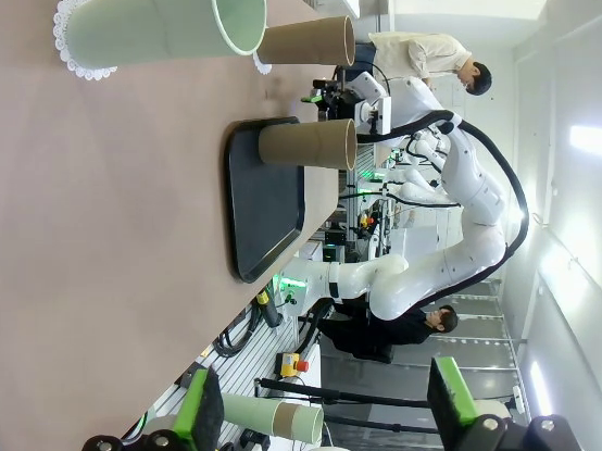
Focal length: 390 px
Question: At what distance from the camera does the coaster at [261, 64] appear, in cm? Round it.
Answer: 65

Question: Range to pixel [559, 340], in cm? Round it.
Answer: 288

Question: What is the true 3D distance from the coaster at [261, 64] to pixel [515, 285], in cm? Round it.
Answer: 478

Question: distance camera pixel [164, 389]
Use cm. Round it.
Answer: 44

